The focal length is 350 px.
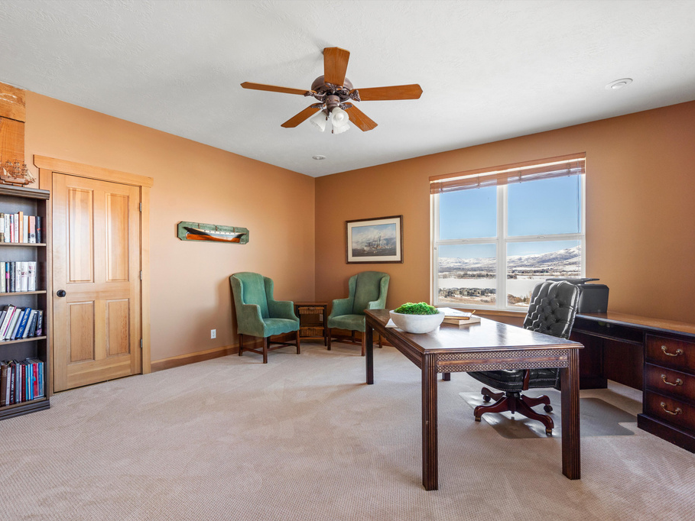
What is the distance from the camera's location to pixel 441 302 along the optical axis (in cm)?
497

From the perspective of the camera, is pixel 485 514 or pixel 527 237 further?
pixel 527 237

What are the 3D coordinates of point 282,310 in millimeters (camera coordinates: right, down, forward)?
(-908, 700, 4909)

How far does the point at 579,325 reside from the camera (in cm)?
343

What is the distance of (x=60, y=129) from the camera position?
10.8 feet

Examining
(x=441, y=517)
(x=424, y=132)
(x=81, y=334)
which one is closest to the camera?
(x=441, y=517)

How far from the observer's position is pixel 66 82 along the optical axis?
9.74ft

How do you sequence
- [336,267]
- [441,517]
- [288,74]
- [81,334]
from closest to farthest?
[441,517]
[288,74]
[81,334]
[336,267]

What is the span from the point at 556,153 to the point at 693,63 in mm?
1405

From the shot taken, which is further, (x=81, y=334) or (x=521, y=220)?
(x=521, y=220)

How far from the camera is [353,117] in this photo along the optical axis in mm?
2807

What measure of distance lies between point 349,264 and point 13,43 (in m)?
4.41

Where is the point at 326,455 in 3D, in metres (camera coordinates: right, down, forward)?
(-0.13, 1.21, 2.18)

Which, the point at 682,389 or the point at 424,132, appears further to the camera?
the point at 424,132

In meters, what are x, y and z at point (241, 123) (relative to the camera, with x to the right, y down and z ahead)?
(-1.15, -1.50, 3.83)

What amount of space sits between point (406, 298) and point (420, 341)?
128 inches

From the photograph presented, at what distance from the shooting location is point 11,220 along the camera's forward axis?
282cm

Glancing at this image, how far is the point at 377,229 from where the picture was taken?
5504 mm

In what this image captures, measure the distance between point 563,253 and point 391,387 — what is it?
100 inches

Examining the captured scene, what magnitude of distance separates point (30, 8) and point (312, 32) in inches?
66.9

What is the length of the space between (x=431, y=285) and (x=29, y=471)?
4352mm

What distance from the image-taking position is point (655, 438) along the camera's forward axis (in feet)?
7.88

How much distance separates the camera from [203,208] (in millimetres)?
4525
